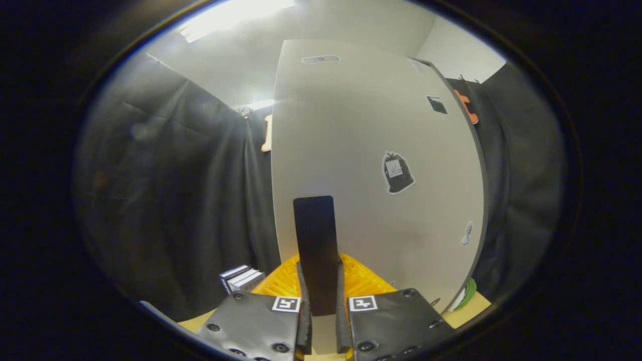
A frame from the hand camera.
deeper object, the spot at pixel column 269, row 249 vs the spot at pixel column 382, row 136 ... spot at pixel column 269, row 249
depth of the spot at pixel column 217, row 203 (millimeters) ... 727
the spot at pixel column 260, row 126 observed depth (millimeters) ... 982
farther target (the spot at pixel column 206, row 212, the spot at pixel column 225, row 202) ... spot at pixel column 225, row 202
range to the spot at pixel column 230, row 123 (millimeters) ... 841
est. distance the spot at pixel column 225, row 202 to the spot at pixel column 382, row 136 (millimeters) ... 886
